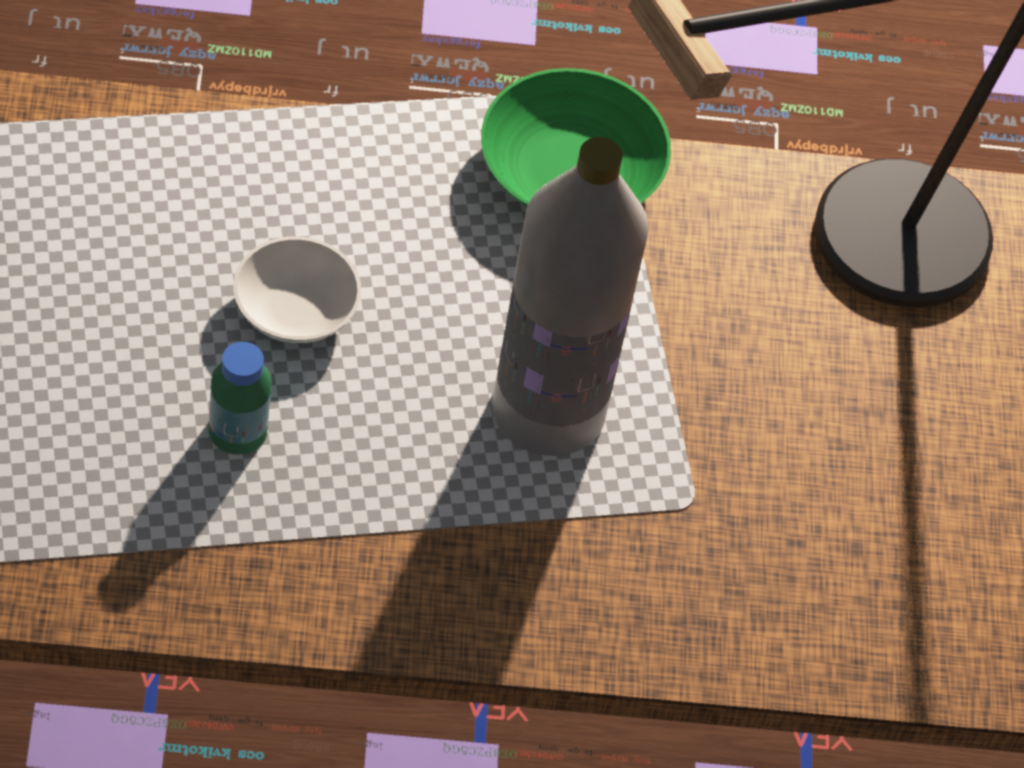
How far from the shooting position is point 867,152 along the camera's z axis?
3662 mm

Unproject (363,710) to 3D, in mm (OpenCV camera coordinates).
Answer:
(-141, 311, 3203)

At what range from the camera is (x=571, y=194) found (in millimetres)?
2335

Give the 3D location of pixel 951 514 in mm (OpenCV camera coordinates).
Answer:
(334, 99, 2554)

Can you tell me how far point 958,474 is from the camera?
2576mm

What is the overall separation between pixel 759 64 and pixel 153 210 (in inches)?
48.60

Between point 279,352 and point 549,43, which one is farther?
point 549,43

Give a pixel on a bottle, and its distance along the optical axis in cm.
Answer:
(240, 400), 246.0 cm

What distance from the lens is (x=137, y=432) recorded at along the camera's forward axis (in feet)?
8.256

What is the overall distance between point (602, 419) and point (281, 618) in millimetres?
294

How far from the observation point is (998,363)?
264.1 centimetres

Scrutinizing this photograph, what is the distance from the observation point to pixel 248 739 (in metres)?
3.172

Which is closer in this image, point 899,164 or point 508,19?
point 899,164

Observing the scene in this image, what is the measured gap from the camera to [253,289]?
8.500 ft

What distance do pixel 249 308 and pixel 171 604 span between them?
0.862 feet

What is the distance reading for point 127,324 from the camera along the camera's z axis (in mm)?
2572

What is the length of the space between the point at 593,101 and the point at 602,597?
45.7 cm
